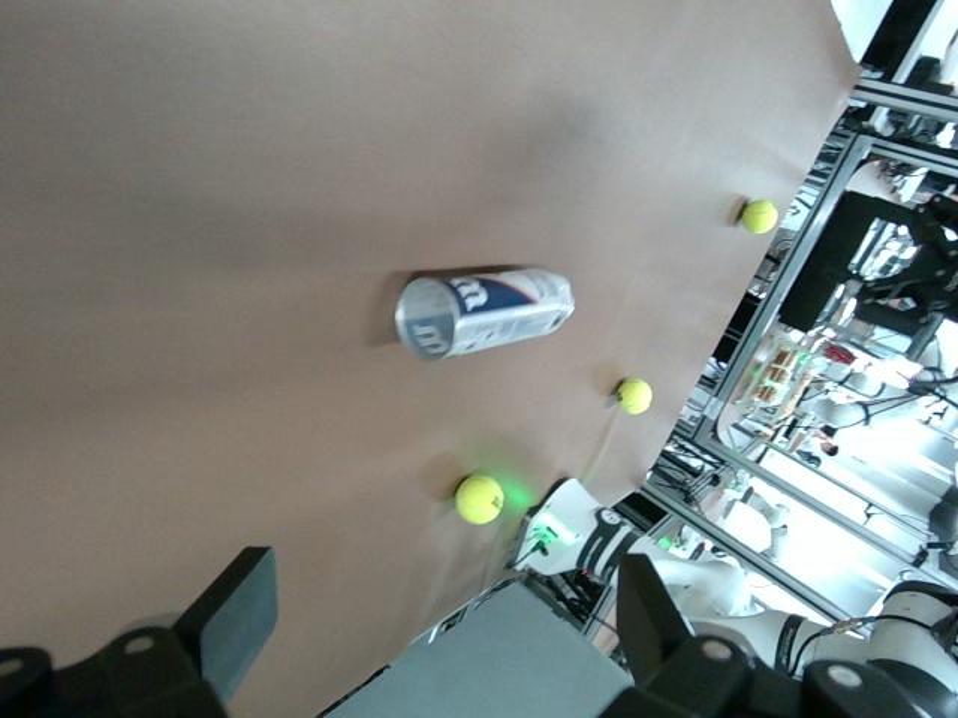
Report fingertip-to-can located at (482, 311) range.
39.8 centimeters, roughly.

